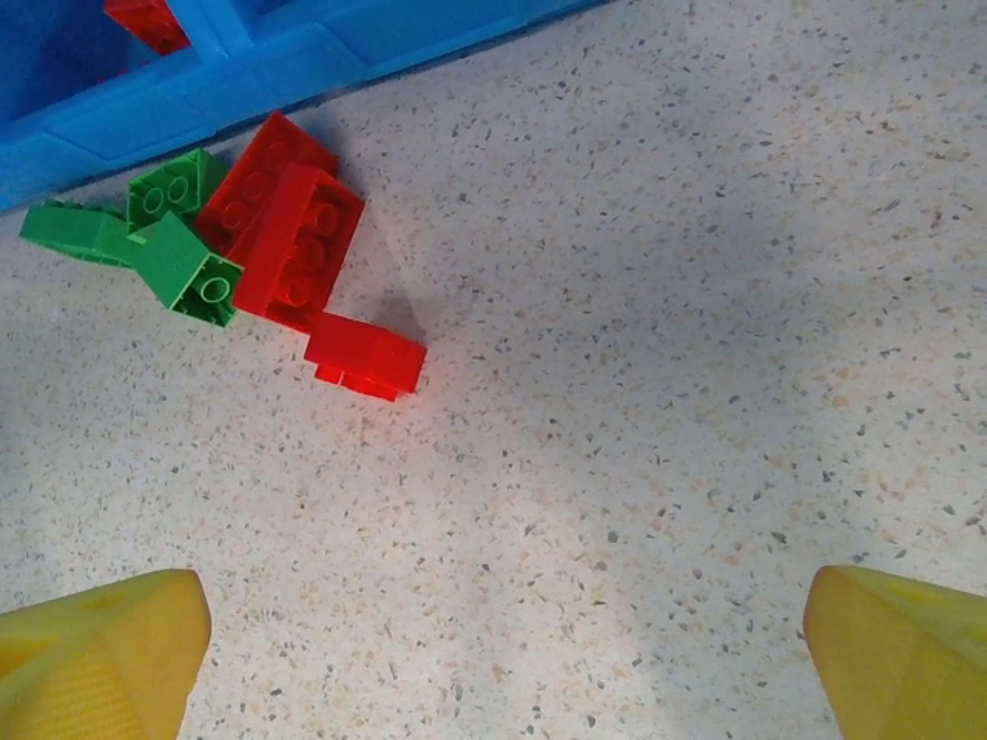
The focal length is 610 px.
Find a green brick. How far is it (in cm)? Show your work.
Position in the image: (193, 281)
Edges: (162, 303), (207, 248)
Size in pixels = sqrt((207 - 162)^2 + (303 - 248)^2) = 71 px
Physical size: about 3.1 cm
Depth = focal length * physical size / size in pixels = 610 * 3.1 / 71 = 26.6 cm
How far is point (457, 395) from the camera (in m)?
0.230
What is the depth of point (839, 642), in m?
0.085
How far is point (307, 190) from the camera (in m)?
0.237
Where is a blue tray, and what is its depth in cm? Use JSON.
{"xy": [80, 122], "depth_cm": 26.9}
